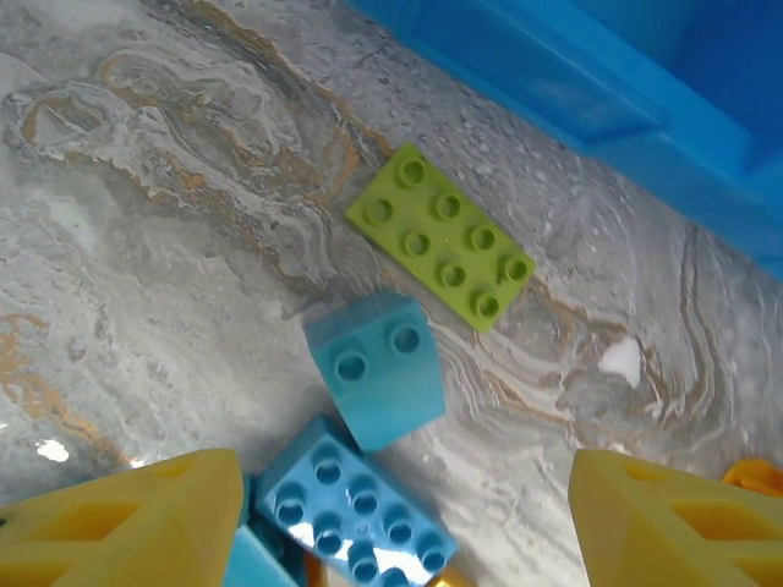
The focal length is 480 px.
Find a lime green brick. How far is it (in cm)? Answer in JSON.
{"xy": [411, 210], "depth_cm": 15.6}
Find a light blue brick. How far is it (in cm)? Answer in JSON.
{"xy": [373, 349], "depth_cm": 12.7}
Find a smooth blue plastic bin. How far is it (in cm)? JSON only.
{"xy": [662, 88], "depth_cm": 12.0}
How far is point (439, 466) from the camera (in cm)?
17.8
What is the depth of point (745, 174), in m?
0.129
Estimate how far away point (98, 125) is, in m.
0.140
